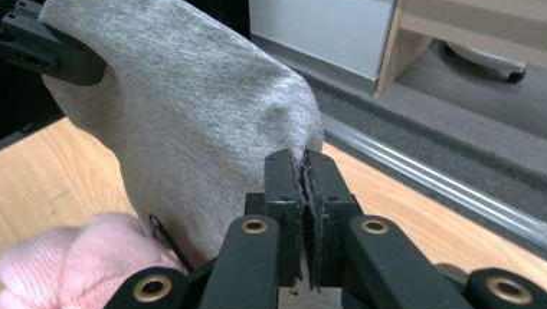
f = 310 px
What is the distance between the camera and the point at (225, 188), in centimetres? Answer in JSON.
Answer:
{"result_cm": 12.6}
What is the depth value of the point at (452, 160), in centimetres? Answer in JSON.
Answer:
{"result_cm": 115.3}
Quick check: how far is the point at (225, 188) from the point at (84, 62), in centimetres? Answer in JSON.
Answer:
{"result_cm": 9.6}
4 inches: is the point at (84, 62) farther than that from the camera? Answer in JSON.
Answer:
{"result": true}
